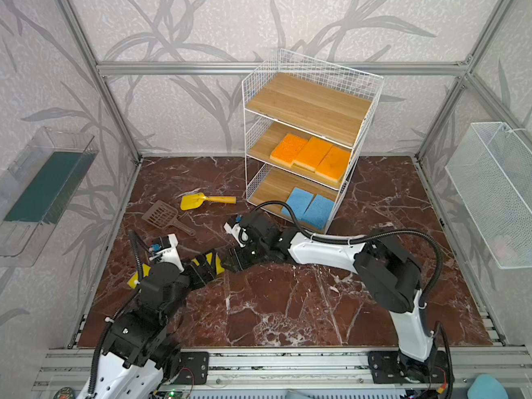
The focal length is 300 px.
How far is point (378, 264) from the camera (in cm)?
51.4
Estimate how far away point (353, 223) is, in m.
1.037
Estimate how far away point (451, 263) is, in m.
0.943
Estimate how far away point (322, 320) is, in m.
0.831
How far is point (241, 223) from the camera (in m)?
0.756
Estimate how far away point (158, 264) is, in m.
0.585
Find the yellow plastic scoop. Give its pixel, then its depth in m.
(192, 200), 1.077 m
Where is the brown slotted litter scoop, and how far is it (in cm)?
(160, 214), 105.4 cm
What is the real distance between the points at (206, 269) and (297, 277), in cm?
34.0
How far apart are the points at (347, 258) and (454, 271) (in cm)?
59.3
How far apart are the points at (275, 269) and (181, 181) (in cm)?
50.2
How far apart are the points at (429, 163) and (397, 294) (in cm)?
91.7
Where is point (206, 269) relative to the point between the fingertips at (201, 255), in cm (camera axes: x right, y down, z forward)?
3.0, 1.0, -9.3
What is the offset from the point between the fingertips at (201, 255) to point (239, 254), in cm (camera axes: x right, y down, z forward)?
9.5, 0.5, 2.5
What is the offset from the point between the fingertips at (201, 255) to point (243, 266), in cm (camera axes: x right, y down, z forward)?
10.6, 3.6, 1.8
